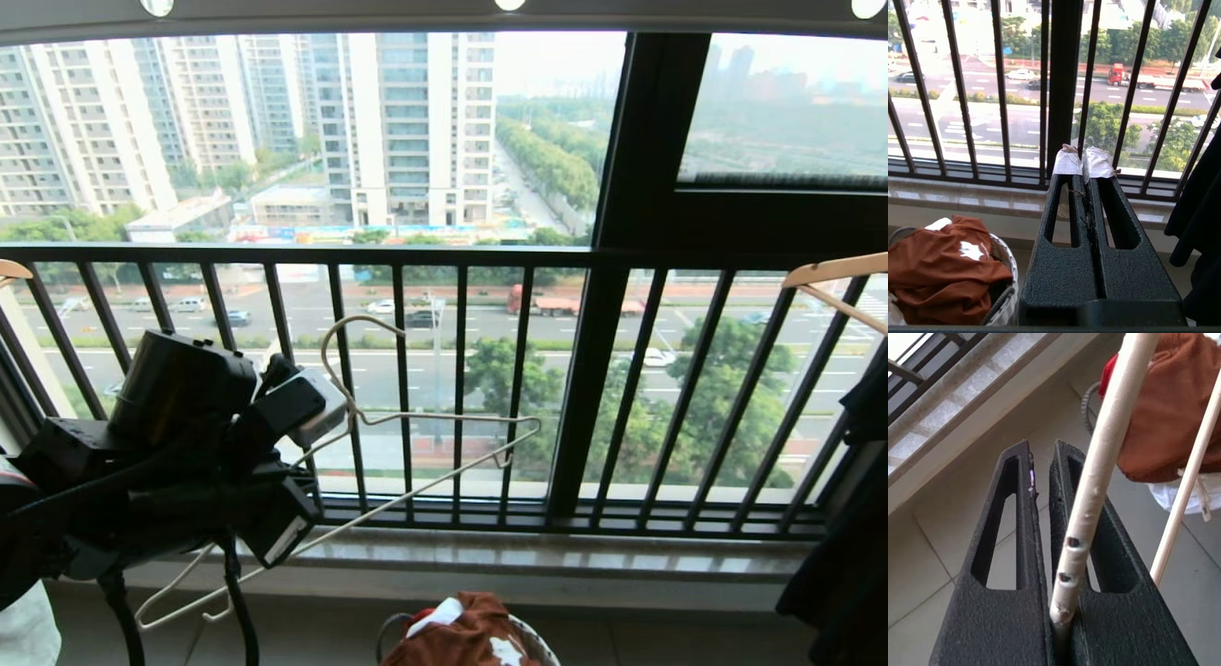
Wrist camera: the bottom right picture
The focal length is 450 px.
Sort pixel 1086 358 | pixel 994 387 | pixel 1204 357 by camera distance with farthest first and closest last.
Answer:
pixel 1086 358 → pixel 994 387 → pixel 1204 357

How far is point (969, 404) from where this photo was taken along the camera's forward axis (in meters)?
0.997

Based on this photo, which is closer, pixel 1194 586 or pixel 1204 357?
pixel 1204 357

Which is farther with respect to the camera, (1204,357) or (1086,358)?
(1086,358)

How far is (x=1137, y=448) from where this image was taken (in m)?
0.749

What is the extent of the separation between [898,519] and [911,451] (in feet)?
1.233

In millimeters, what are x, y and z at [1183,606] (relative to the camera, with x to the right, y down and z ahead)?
(298, 250, 1130)

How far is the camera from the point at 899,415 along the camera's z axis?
0.996m

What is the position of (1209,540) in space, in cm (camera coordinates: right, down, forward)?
(35.6, 9.2, 111.5)

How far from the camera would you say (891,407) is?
97.2 centimetres

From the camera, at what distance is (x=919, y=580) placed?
4.315 feet

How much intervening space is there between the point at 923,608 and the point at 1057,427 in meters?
0.648

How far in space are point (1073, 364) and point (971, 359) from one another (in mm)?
302

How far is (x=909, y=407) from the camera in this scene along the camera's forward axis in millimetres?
1026

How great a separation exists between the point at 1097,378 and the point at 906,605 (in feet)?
2.776

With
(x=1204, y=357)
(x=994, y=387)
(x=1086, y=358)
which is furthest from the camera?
(x=1086, y=358)

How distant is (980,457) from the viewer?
1268 millimetres

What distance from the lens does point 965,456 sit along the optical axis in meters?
1.257

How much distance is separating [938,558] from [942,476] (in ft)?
0.783

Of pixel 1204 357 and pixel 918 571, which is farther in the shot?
pixel 918 571

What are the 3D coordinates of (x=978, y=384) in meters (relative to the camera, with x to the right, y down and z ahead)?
(-0.168, -0.256, 0.987)

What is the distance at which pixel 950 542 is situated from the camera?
129.1 cm

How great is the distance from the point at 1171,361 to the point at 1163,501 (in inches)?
9.22
